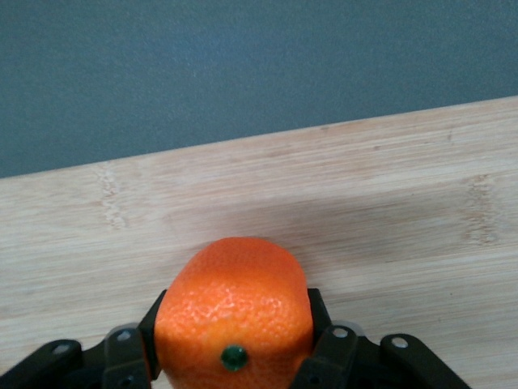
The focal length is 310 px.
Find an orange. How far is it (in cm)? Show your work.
Position in the image: (235, 323)
Endpoints: (158, 313), (310, 313)
Span in the image = 310 - 158 = 152 px
Actual span ≈ 5.8 cm
Distance = focal length × actual span / span in the image = 310 × 5.8 / 152 = 11.8 cm
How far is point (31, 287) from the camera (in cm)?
16.7
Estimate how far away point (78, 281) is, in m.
0.166
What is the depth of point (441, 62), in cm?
15.9
